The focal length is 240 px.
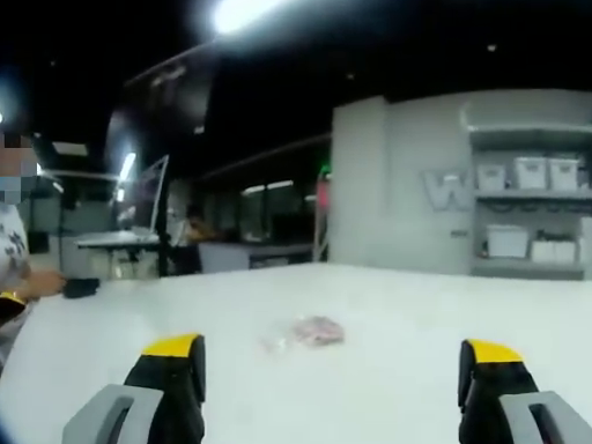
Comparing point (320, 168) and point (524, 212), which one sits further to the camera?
point (320, 168)

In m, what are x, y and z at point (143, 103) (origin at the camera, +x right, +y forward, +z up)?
(-0.565, 0.697, 0.428)

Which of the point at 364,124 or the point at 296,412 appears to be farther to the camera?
the point at 364,124

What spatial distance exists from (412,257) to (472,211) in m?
0.943

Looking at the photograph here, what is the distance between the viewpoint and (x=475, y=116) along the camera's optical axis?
2.036m

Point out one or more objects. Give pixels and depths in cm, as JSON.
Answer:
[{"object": "resealable bag", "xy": [308, 332], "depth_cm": 35.1}]

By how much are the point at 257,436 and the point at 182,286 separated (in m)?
0.574

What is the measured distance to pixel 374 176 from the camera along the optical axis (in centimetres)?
262.0

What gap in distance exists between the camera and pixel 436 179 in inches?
91.22

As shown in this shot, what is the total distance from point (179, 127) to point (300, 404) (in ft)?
2.386

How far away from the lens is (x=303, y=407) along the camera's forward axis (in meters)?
0.186

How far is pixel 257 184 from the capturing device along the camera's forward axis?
13.468 ft

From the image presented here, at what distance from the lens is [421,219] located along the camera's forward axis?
2384mm

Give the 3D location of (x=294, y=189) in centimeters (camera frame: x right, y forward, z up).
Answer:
(-2.8, 364.5, 48.8)

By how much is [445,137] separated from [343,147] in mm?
1240

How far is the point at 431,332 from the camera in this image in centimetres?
34.2

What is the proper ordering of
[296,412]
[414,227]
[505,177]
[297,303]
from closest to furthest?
[296,412] → [297,303] → [505,177] → [414,227]

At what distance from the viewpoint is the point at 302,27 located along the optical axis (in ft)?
5.965
